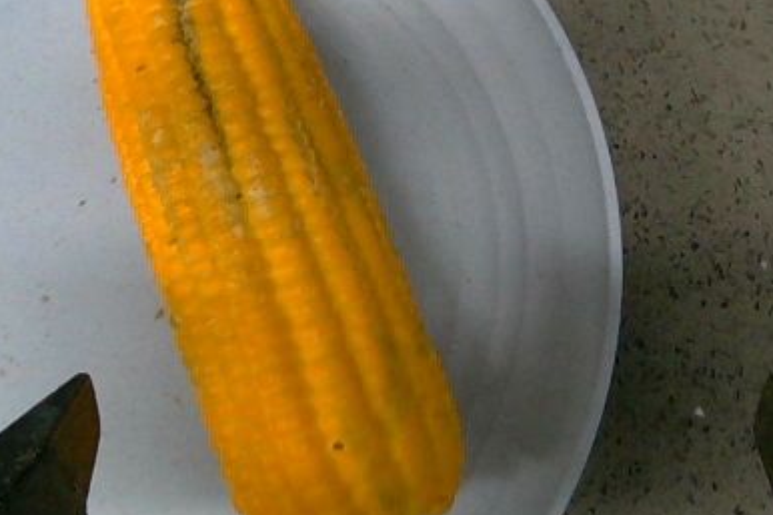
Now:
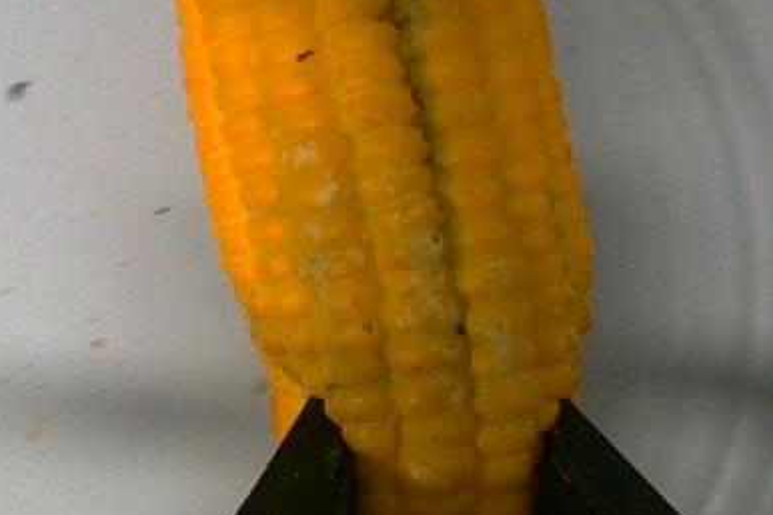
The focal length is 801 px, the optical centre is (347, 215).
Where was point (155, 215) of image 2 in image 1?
[77, 206]
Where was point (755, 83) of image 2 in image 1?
[464, 61]
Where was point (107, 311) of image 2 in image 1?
[51, 279]
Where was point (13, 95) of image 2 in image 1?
out of view
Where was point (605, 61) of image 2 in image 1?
[369, 65]
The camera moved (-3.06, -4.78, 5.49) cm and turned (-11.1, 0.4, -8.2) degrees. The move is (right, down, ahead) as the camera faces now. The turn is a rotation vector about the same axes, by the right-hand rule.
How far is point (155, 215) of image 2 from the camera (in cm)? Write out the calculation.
In image 1: (77, 206)
Lens distortion: small
With the camera's turn undone = (77, 206) rotated by (11.1, -0.4, 8.2) degrees = (79, 8)
Parallax in y = 8 - 215 = -207 px
Pixels from centre = 8 - 215 = -207 px
Depth = (focal length * move down - pixels from centre * move ahead) / parallax = (801 * (-4.78) - (-207) * 5.49) / (-207) = (-3828.78 - (-1136.43)) / (-207) = -2692.35 / (-207) = 13.0 cm
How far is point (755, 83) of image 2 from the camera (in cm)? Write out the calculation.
In image 1: (464, 61)
Lens distortion: small
With the camera's turn undone = (464, 61) rotated by (11.1, -0.4, 8.2) degrees = (498, -88)
Parallax in x = 498 - 755 = -257 px
Pixels from centre = 498 - 347 = 151 px
Depth = (focal length * move right - pixels from centre * move ahead) / parallax = (801 * (-3.06) - 151 * 5.49) / (-257) = (-2451.06 - 828.99) / (-257) = -3280.05 / (-257) = 12.8 cm
